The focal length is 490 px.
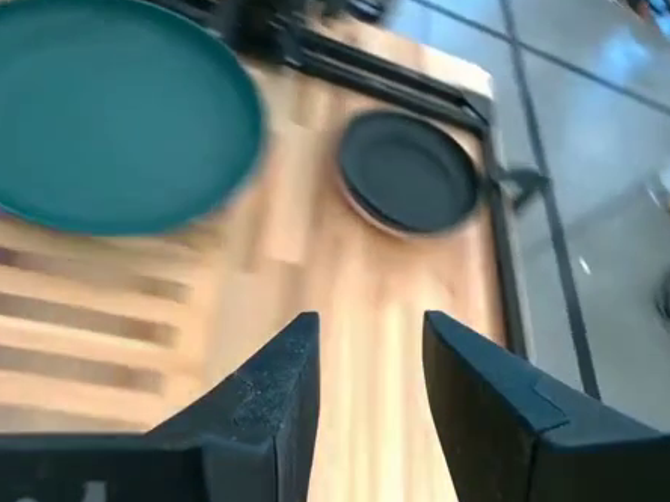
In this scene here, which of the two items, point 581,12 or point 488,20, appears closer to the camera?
point 488,20

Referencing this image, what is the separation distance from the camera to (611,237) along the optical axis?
89.56 inches

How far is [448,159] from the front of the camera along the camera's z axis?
2.191 ft

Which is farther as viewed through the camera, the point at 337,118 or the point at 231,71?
the point at 337,118

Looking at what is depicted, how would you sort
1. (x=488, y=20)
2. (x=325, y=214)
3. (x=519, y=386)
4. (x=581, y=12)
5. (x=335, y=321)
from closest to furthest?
1. (x=519, y=386)
2. (x=335, y=321)
3. (x=325, y=214)
4. (x=488, y=20)
5. (x=581, y=12)

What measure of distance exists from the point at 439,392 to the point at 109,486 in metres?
0.069

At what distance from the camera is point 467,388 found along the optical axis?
8.0 cm

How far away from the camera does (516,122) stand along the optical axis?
246.9 centimetres

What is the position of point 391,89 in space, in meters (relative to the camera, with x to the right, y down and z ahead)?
(0.083, -0.239, 0.720)

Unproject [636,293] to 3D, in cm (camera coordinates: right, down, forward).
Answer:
(131.1, 18.3, 213.2)

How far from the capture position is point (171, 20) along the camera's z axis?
0.357m

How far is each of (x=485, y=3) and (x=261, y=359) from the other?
11.460ft

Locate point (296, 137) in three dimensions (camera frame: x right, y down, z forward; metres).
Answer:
(-0.049, -0.144, 0.622)

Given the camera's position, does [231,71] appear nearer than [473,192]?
Yes

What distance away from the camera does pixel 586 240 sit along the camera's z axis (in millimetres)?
2198

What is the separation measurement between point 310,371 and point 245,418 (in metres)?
0.024

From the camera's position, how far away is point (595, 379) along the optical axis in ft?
5.883

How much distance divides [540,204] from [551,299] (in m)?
0.500

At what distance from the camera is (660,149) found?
2887mm

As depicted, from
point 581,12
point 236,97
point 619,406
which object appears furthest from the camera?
point 581,12

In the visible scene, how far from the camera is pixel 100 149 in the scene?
313mm

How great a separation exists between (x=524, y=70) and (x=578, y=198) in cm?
91.1

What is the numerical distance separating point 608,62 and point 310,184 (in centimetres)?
346.0
